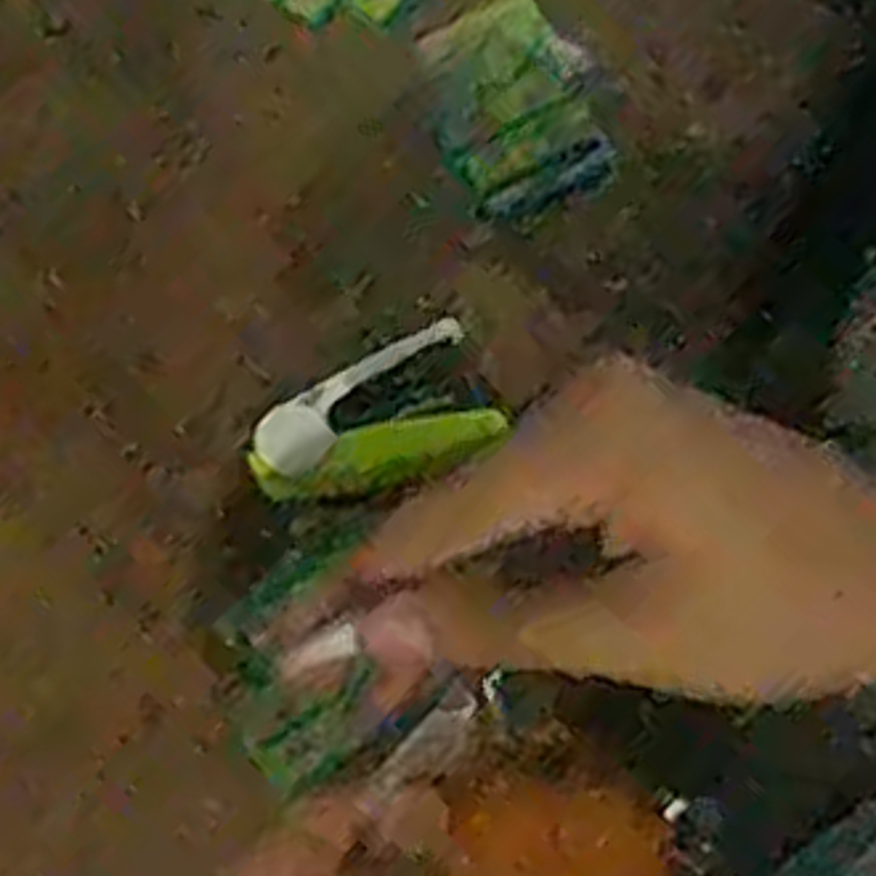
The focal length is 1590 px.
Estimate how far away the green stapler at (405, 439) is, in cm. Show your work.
Opposite edges: (246, 450), (463, 336)
True size ≈ 8.4 cm
Apparent size = √((463 - 246)² + (450 - 336)²) = 245 px
Distance from the camera = focal length × true size / apparent size = 1590 × 8.4 / 245 = 54.5 cm
